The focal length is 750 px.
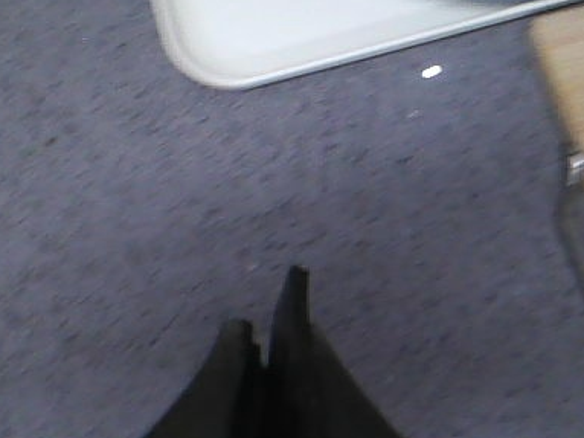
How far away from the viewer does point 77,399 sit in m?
0.34

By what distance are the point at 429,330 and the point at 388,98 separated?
11.0cm

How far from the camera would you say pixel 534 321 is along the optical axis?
0.33m

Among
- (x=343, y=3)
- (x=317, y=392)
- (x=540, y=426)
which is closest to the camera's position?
(x=317, y=392)

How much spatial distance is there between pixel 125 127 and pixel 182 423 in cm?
29.1

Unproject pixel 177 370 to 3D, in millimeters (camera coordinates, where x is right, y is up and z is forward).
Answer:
(-51, -67, 334)

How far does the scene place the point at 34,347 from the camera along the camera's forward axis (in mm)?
343

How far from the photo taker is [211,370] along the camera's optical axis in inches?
4.17

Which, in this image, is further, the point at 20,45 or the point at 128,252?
the point at 20,45

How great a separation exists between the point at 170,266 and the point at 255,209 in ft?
0.15

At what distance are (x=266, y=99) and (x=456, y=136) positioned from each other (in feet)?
0.30

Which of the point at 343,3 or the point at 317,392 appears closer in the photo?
the point at 317,392

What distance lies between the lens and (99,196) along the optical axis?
1.169 ft

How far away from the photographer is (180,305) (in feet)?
1.11

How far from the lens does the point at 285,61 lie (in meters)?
0.36

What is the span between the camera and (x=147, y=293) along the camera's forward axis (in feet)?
1.12

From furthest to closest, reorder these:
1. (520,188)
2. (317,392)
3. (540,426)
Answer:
(520,188) > (540,426) > (317,392)

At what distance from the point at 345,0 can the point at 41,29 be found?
6.14 inches

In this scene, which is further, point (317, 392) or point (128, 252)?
point (128, 252)

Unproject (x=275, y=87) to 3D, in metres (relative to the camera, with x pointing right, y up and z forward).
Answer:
(-0.008, 0.064, 0.362)

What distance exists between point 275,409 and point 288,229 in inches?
9.04

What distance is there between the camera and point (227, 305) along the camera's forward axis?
0.34 m

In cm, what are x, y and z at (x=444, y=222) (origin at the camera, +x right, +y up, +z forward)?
(6.9, -0.1, 34.0)
